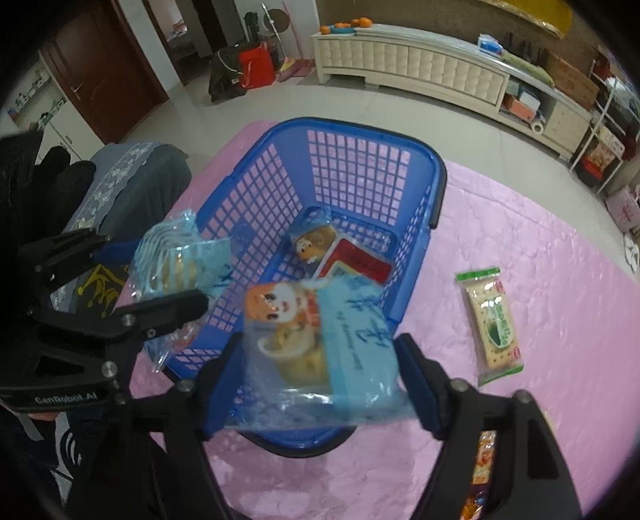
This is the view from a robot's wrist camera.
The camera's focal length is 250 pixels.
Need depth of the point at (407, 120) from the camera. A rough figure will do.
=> 1016 millimeters
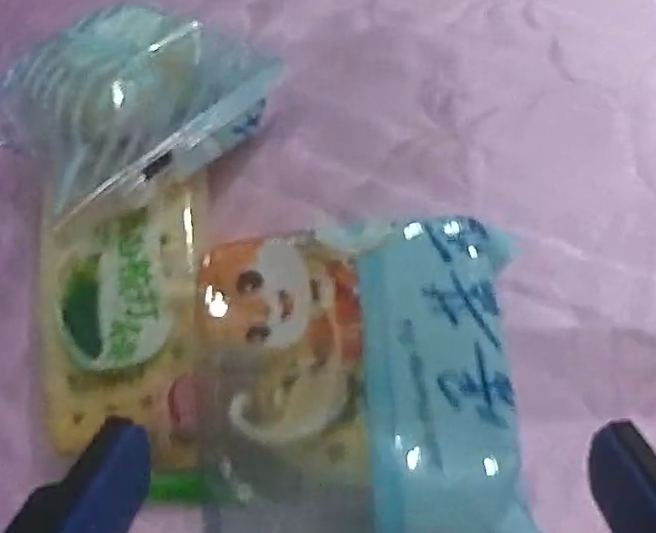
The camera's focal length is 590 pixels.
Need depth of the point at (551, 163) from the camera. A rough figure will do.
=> 168 millimeters
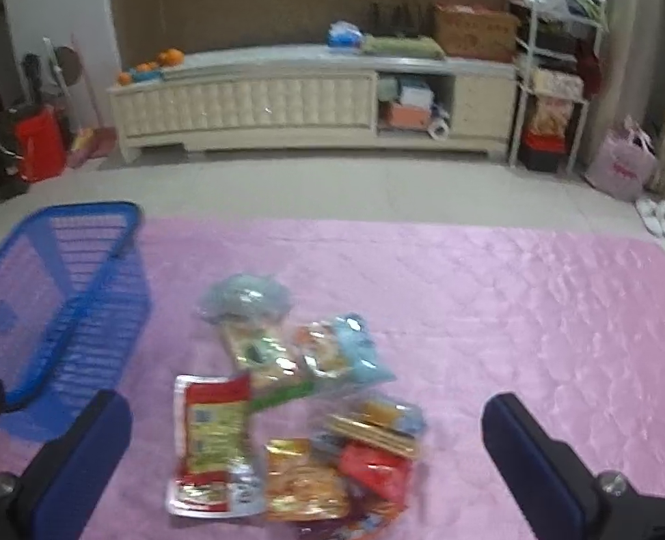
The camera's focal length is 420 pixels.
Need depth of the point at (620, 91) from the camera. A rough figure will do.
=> 1342 millimeters
